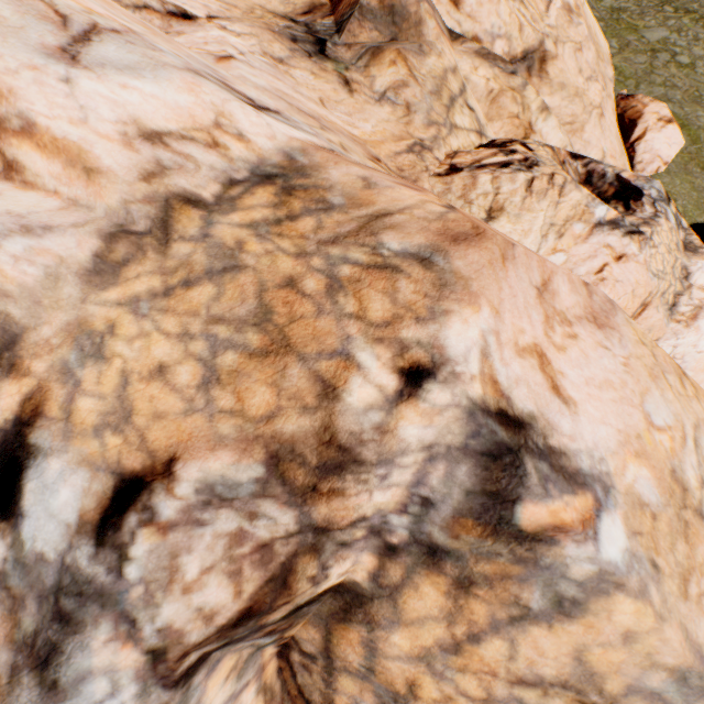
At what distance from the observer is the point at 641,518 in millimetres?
2641

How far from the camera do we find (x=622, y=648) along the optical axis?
2385 mm

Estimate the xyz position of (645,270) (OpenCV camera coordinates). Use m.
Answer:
(5.21, -1.46, 6.25)

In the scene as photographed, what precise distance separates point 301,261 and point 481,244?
4.77 feet

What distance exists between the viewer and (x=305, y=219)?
3.02m

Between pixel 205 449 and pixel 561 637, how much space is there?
2.80m

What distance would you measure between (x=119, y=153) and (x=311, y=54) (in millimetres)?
7246

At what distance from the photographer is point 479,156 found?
696 centimetres

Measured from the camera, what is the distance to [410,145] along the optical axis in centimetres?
712

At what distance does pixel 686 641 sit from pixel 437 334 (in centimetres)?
261

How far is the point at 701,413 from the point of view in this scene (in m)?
3.96

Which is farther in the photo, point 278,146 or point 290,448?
point 278,146

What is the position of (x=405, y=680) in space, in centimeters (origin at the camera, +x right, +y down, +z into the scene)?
(43, 264, 283)

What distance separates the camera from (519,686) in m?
2.61

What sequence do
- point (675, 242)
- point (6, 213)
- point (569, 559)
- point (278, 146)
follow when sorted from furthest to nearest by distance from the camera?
point (675, 242) > point (278, 146) > point (6, 213) > point (569, 559)

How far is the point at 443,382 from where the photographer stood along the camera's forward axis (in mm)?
2311

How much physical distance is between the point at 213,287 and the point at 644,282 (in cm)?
720

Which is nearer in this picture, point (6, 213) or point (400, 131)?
point (6, 213)

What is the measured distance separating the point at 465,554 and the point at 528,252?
2.58 meters

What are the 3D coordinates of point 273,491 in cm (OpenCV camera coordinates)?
(-52, 91, 231)

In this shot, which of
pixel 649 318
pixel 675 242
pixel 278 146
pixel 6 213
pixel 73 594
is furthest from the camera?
pixel 675 242

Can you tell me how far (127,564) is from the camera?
2.13 m

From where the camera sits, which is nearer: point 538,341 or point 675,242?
point 538,341
